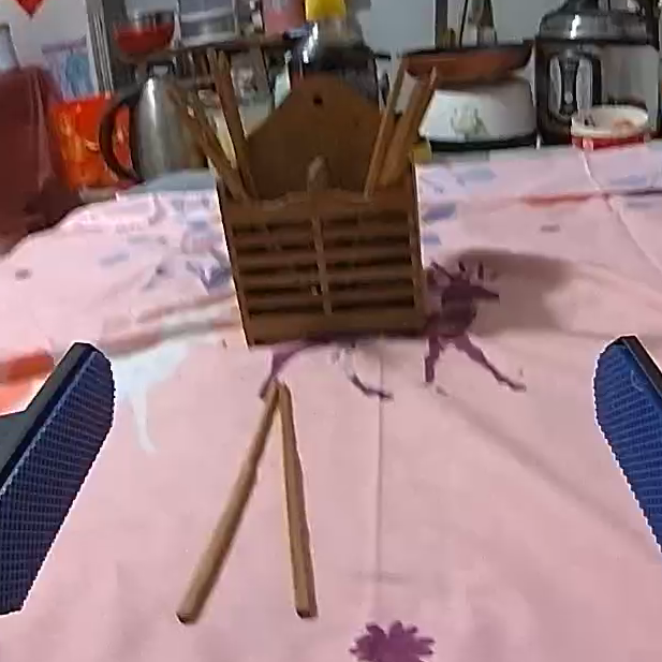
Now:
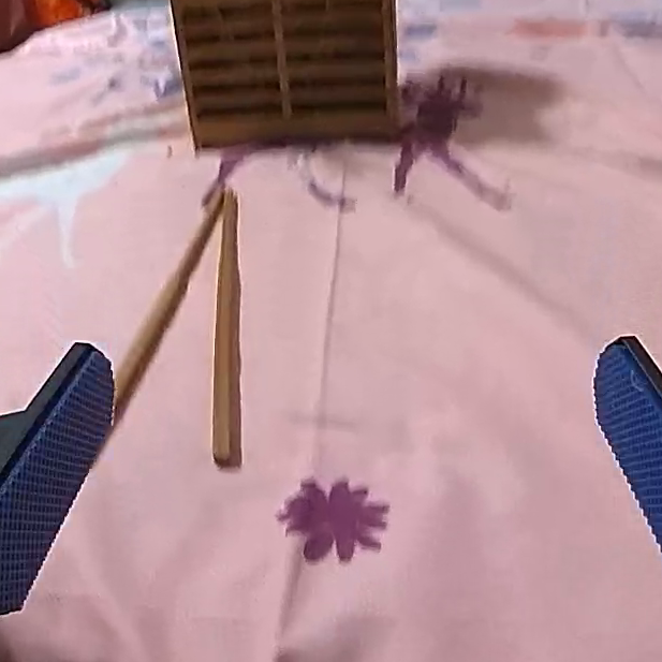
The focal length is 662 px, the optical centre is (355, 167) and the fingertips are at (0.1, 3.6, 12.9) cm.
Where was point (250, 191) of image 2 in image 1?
[301, 384]
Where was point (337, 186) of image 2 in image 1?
[376, 378]
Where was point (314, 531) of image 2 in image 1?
[379, 659]
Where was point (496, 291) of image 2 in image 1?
[515, 472]
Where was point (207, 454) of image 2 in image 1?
[290, 607]
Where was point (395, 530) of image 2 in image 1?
[440, 655]
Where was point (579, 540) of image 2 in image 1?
[581, 657]
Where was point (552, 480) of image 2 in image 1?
[562, 617]
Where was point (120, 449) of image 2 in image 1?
[221, 605]
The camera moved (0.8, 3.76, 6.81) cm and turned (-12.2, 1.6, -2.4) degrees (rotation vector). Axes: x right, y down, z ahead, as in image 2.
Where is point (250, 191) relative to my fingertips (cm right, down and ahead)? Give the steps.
Match in image 1: (301, 384)
Lens distortion: too large to triangulate
Depth by eye: about 38.6 cm
Right of the camera = (x - centre x) * depth / focal length = (250 - 355) * 38.6 / 662 = -6.1 cm
Down from the camera = (y - centre y) * depth / focal length = (191 - 167) * 38.6 / 662 = 1.4 cm
From the fingertips = (right, down, depth) - fingertips = (-6.1, 1.4, 38.6) - (0.1, 3.6, 12.9) = (-6.2, -2.2, 25.7) cm
Between the fingers? no
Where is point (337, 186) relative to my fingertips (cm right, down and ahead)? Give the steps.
Match in image 1: (376, 378)
Lens distortion: too large to triangulate
Depth by eye: about 38.3 cm
Right of the camera = (x - centre x) * depth / focal length = (337 - 355) * 38.3 / 662 = -1.0 cm
Down from the camera = (y - centre y) * depth / focal length = (186 - 167) * 38.3 / 662 = 1.1 cm
From the fingertips = (right, down, depth) - fingertips = (-1.0, 1.1, 38.3) - (0.1, 3.6, 12.9) = (-1.1, -2.5, 25.4) cm
Between the fingers? no
